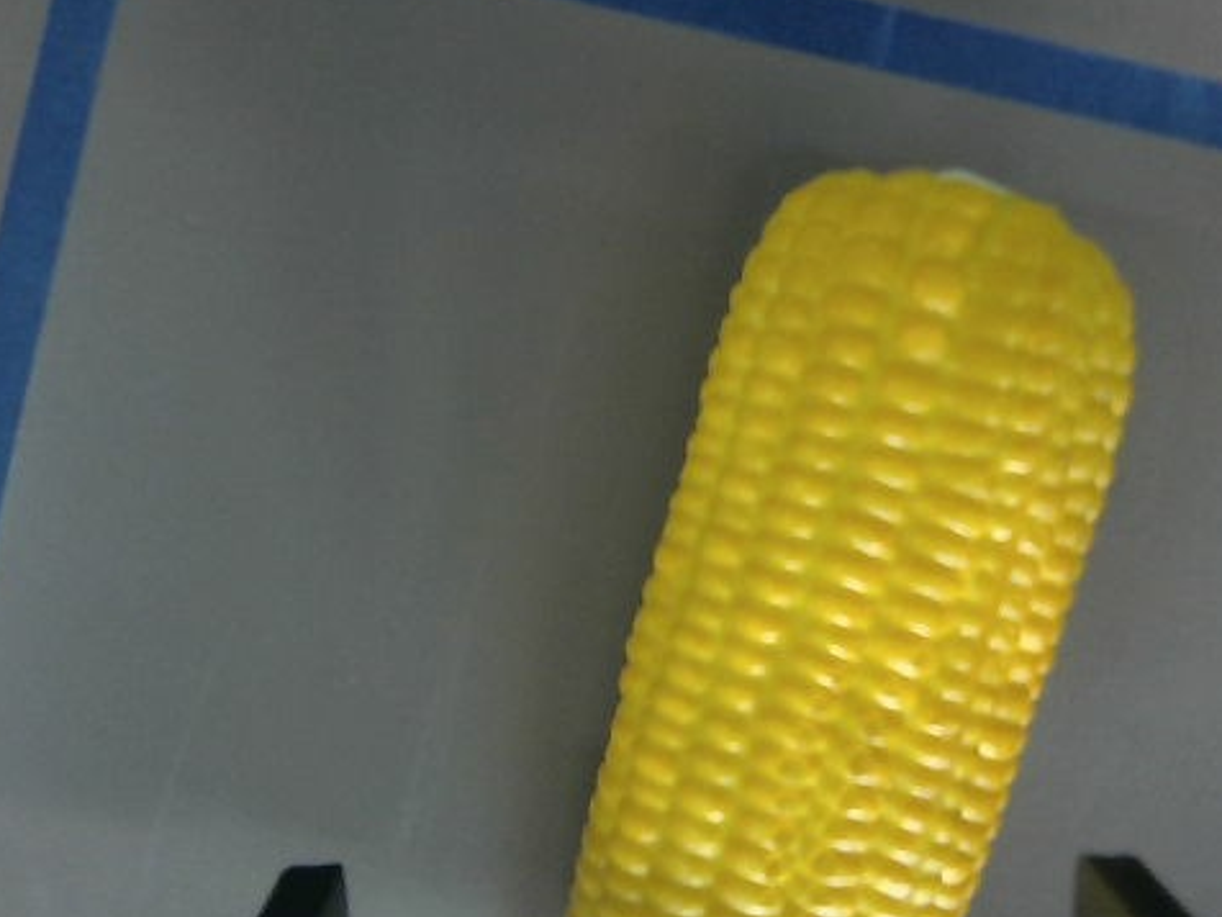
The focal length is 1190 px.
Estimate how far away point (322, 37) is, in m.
0.175
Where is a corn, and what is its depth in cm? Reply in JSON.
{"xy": [889, 502], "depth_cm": 13.1}
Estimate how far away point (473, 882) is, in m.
0.176
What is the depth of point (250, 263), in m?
0.176
